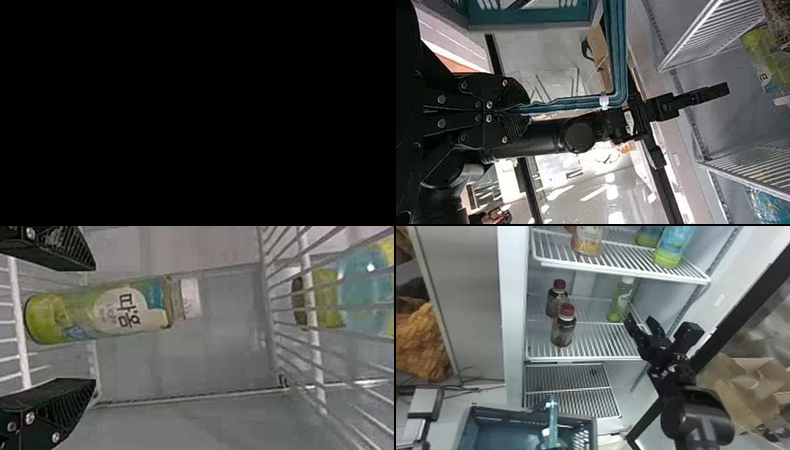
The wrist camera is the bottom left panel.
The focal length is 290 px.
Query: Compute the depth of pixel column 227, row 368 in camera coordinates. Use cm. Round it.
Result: I'd say 46 centimetres.
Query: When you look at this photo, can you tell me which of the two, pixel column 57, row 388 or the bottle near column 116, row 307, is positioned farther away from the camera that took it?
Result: The bottle near column 116, row 307 is the more distant one.
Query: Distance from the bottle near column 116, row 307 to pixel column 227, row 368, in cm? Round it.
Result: Roughly 23 centimetres in a straight line.
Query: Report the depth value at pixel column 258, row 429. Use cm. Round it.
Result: The camera is 29 centimetres from pixel column 258, row 429.
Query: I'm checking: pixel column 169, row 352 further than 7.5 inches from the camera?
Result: Yes.
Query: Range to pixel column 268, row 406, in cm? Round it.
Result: It's 36 centimetres away.
